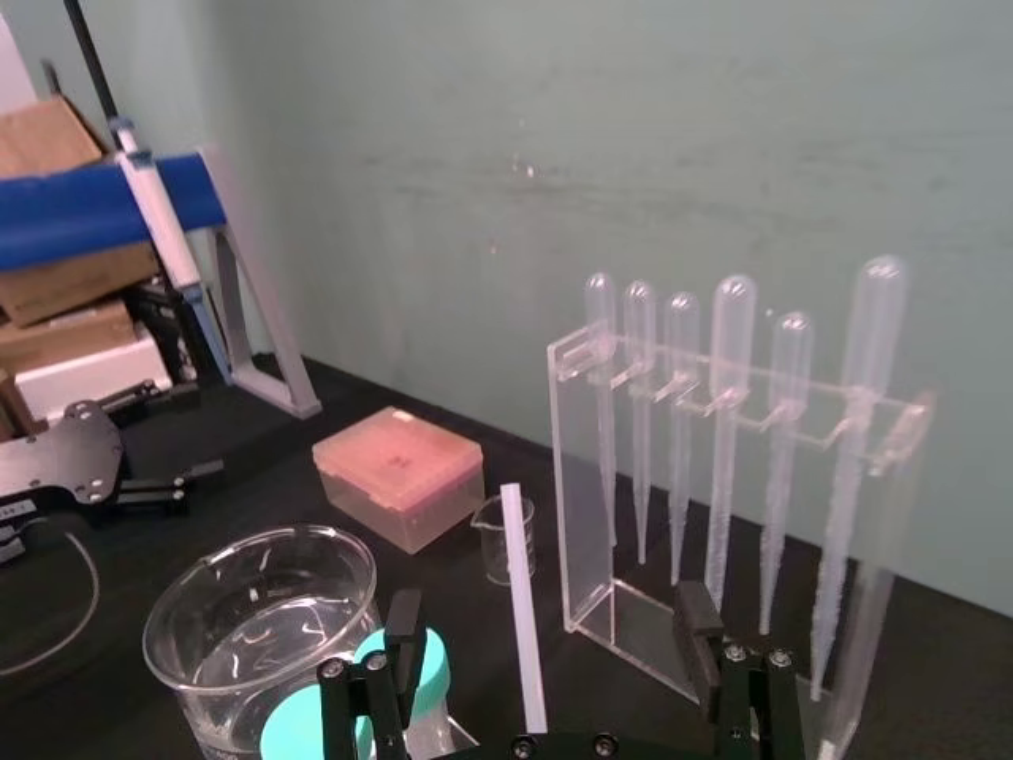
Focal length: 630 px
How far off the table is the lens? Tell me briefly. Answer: The camera is 30.6 cm above the table.
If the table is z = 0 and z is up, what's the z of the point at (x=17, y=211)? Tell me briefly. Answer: Measured up from the table, the point at (x=17, y=211) is at 24.4 cm.
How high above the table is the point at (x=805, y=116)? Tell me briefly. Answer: Measured up from the table, the point at (x=805, y=116) is at 24.6 cm.
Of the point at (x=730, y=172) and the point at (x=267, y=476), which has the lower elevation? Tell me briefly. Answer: Of the point at (x=730, y=172) and the point at (x=267, y=476), the point at (x=267, y=476) is lower.
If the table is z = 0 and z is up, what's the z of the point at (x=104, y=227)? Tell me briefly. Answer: Measured up from the table, the point at (x=104, y=227) is at 22.0 cm.
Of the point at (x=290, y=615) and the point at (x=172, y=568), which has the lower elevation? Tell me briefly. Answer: The one that's lower is the point at (x=172, y=568).
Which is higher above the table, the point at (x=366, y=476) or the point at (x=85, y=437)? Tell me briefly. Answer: The one that's higher is the point at (x=85, y=437).
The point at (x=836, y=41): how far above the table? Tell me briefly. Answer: The point at (x=836, y=41) is 30.4 cm above the table.
